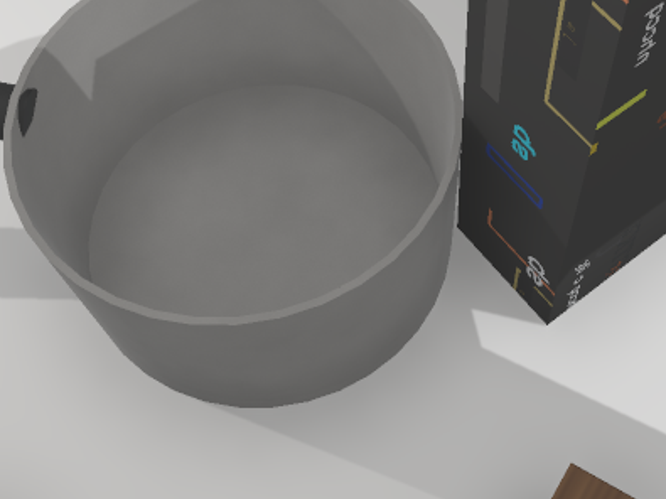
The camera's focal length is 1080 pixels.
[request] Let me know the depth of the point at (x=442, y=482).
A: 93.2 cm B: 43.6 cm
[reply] B
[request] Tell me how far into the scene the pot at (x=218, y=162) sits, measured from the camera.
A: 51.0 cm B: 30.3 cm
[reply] A
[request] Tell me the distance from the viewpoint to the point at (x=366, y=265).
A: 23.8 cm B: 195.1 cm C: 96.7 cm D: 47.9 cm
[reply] D
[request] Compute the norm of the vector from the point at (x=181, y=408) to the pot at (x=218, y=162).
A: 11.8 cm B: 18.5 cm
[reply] A
